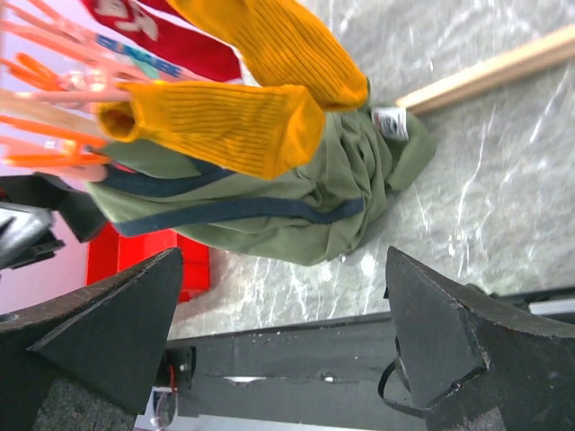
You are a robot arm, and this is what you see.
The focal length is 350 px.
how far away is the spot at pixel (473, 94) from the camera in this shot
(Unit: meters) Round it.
0.38 m.

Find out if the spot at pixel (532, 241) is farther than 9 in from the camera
Yes.

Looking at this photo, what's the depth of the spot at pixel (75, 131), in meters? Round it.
0.21 m.

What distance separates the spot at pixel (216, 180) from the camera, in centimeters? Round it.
30 cm.

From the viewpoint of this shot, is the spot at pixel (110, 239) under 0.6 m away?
No.

